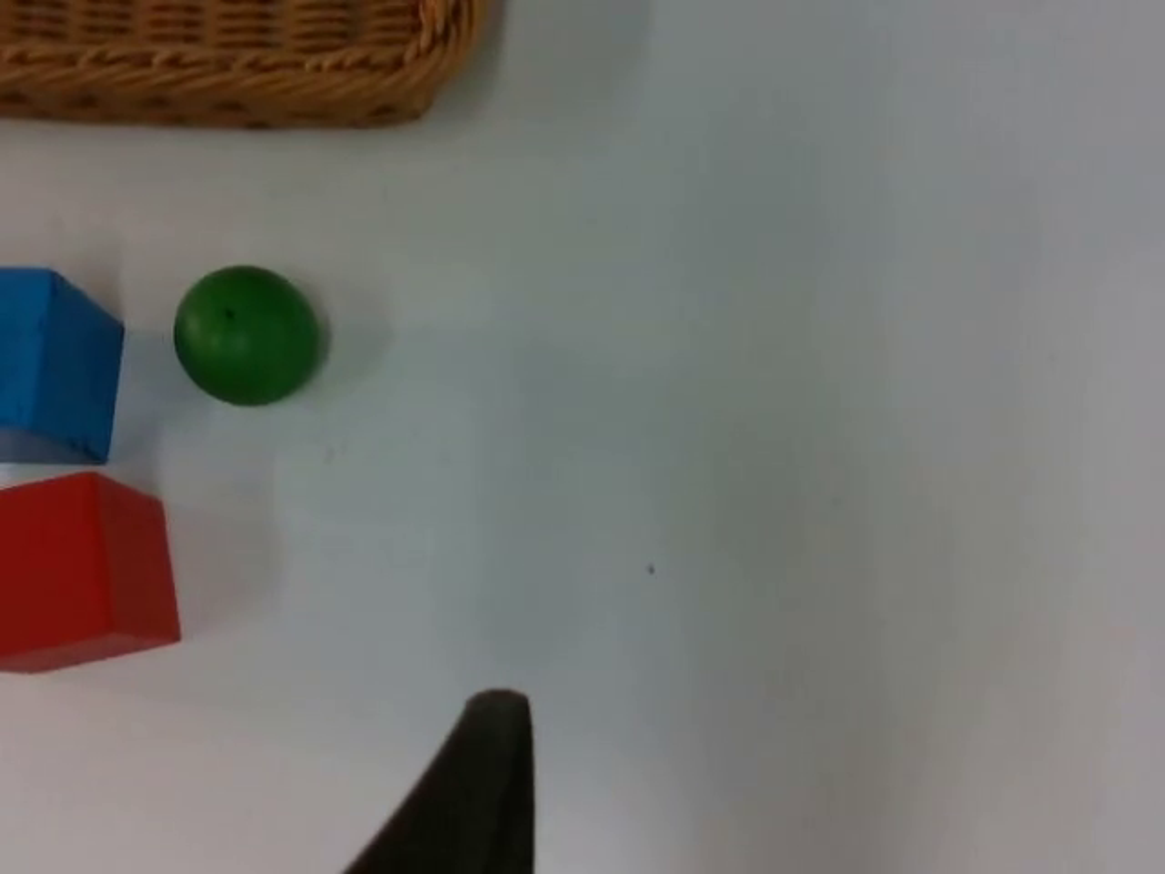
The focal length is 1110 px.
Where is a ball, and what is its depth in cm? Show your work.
Location: (248, 335)
Edge pixels: (194, 284), (300, 389)
Span in pixels = √((300 - 194)² + (389 - 284)²) = 149 px
Actual span ≈ 4.5 cm
Distance from the camera = focal length × actual span / span in pixels = 1110 × 4.5 / 149 = 33.5 cm
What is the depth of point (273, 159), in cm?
39.9
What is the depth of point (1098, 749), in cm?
34.1
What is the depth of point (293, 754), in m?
0.350
